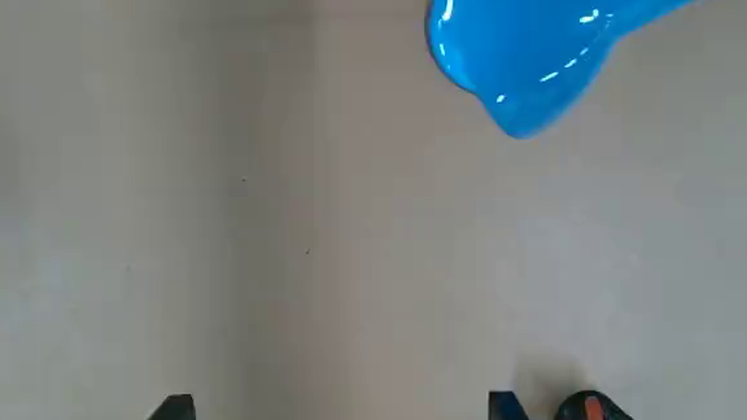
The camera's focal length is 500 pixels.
Horizontally, the blue desk lamp at pixel 532,4 is offset from the gripper to the right.
Moving straight along its axis, the tool tip reaches the level of the blue desk lamp at pixel 532,4 after 85 mm.
